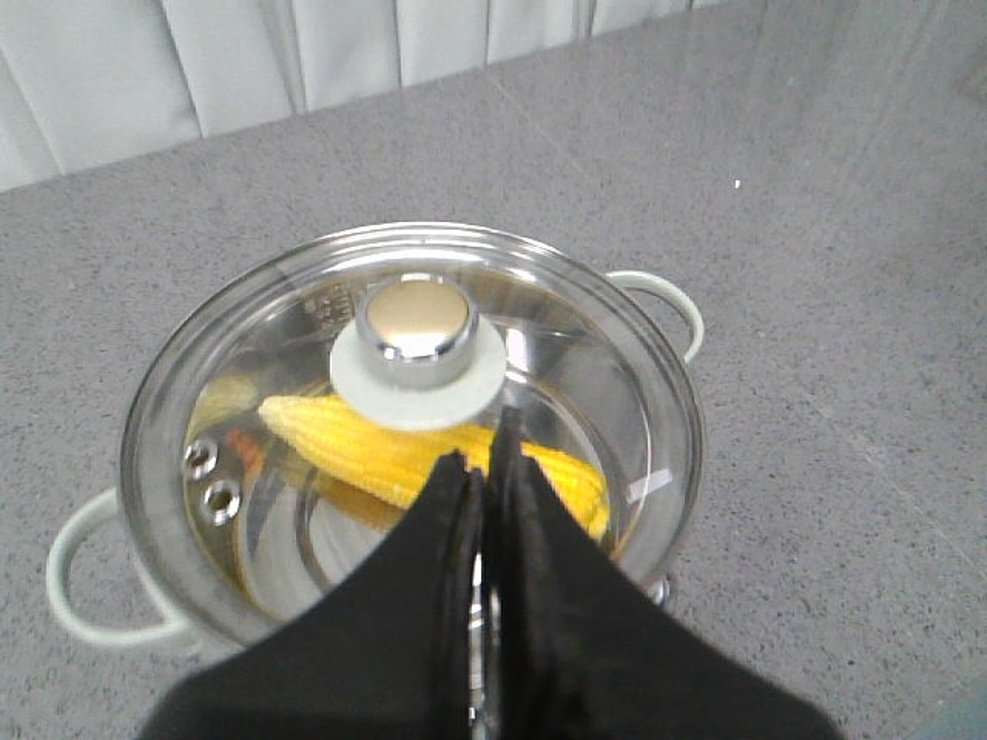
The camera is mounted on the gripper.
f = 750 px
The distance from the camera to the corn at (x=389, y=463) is 36.8 centimeters.
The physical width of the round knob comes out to 4.4 centimeters.
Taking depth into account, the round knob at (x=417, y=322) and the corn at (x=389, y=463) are 11.3 centimeters apart.
